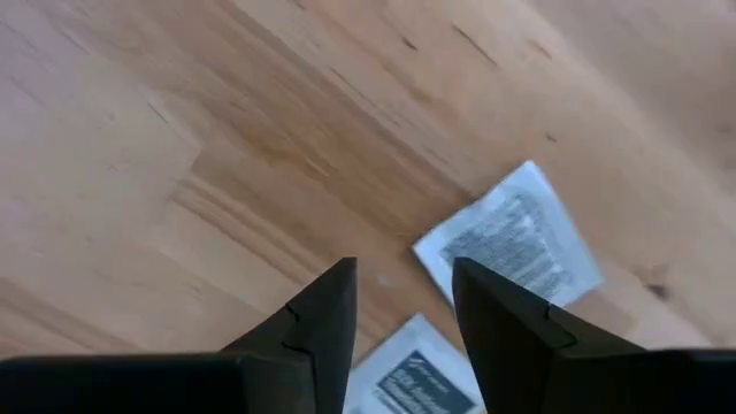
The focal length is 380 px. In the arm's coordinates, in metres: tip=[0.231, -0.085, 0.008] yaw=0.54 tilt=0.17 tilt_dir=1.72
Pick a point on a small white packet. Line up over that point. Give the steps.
Small white packet: at (415, 377)
Going straight down, the gripper lands at: (401, 250)
Error right in the image ≈ 0.007 m
Error up in the image ≈ -0.051 m
Image right, in the arm's axes = (cos(yaw), sin(yaw)) = (cos(0.54), sin(0.54)) = (0.858, 0.514)
Image up, in the arm's axes = (-sin(yaw), cos(yaw)) = (-0.514, 0.858)
Move = error right * image right + error up * image up = 0.007 * (0.858, 0.514) + (-0.051) * (-0.514, 0.858) = (0.032, -0.040) m
Goal = tip + move = (0.231, -0.085) + (0.032, -0.040) = (0.263, -0.125) m
Distance to move = sqrt(0.032^2 + (-0.040)^2) = 0.051 m
Lined up to begin with (within 0.02 m)? 0.051 >= 0.02, so no
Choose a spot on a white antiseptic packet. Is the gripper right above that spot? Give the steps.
White antiseptic packet: at (512, 230)
Going straight down, the gripper lands at: (401, 250)
Error right in the image ≈ 0.039 m
Error up in the image ≈ 0.006 m
Image right, in the arm's axes = (cos(yaw), sin(yaw)) = (cos(0.54), sin(0.54)) = (0.858, 0.514)
Image up, in the arm's axes = (-sin(yaw), cos(yaw)) = (-0.514, 0.858)
Move = error right * image right + error up * image up = 0.039 * (0.858, 0.514) + 0.006 * (-0.514, 0.858) = (0.030, 0.025) m
Goal = tip + move = (0.231, -0.085) + (0.030, 0.025) = (0.261, -0.060) m
Distance to move = sqrt(0.030^2 + 0.025^2) = 0.039 m
Lined up (within 0.02 m)? 0.039 >= 0.02, so no
